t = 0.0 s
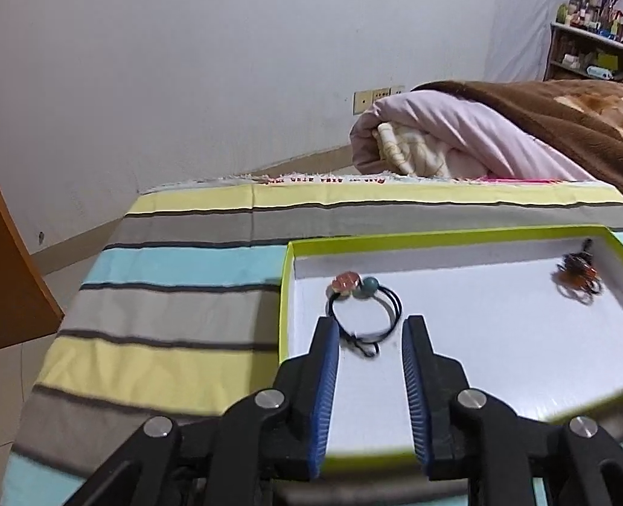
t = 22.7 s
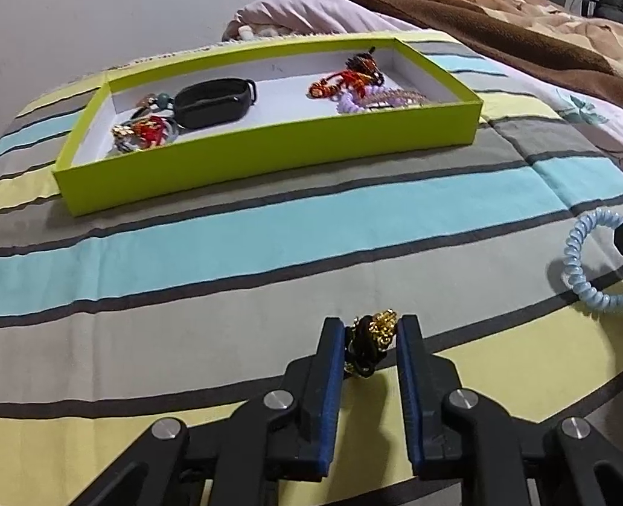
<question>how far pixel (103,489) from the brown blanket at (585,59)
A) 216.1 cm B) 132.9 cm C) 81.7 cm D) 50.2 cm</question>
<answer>C) 81.7 cm</answer>
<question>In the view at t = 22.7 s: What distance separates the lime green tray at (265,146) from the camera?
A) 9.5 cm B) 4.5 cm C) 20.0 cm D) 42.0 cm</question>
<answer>C) 20.0 cm</answer>
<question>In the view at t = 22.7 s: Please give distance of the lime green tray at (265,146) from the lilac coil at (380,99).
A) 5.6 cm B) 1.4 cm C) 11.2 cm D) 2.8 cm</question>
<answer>C) 11.2 cm</answer>
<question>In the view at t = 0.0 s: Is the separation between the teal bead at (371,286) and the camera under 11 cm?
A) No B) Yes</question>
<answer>A) No</answer>
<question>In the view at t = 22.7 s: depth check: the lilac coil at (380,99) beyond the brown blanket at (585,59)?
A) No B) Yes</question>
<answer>A) No</answer>
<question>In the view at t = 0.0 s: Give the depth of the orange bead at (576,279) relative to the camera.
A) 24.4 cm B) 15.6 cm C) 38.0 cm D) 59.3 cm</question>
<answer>A) 24.4 cm</answer>
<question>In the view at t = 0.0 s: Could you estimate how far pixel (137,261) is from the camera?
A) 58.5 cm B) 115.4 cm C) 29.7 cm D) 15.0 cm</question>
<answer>C) 29.7 cm</answer>
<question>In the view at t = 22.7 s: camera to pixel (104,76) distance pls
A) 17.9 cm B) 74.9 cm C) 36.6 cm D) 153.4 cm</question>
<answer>C) 36.6 cm</answer>
